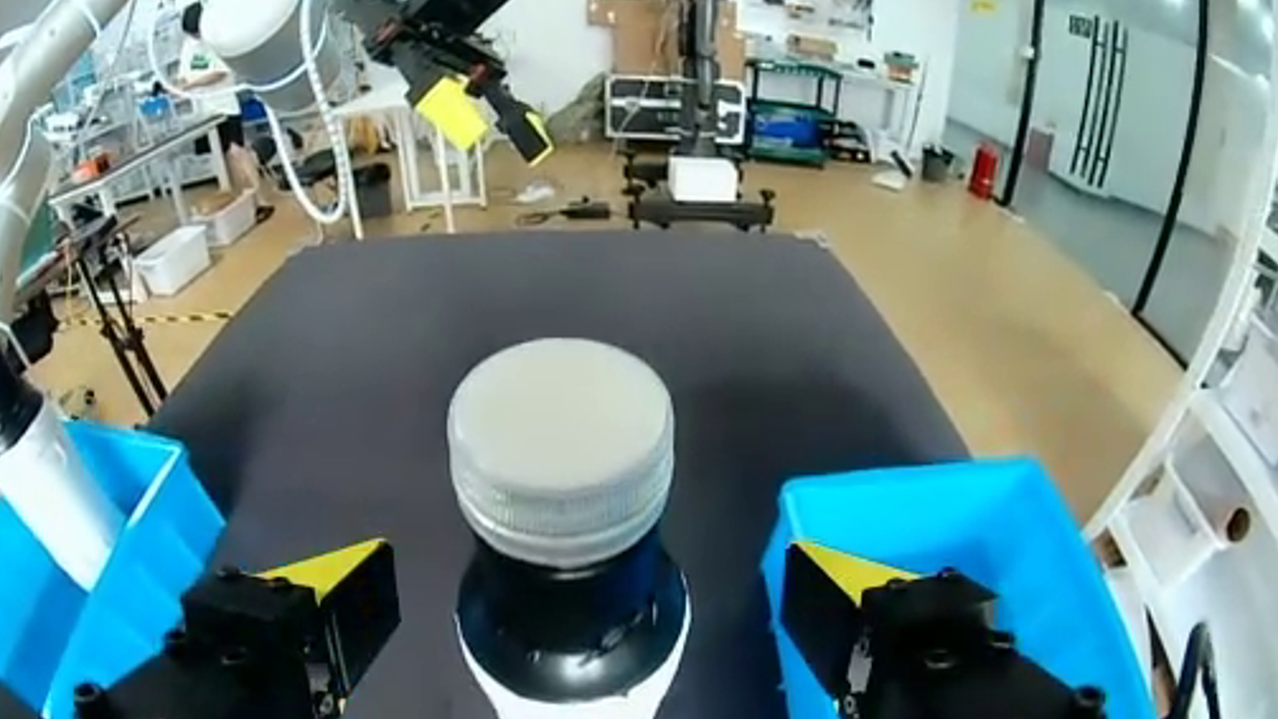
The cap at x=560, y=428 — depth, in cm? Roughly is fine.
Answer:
9 cm
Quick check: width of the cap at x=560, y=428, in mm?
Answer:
37 mm
